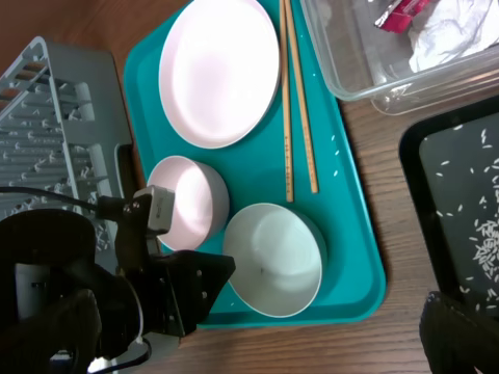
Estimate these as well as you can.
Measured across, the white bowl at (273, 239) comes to 11.0 centimetres.
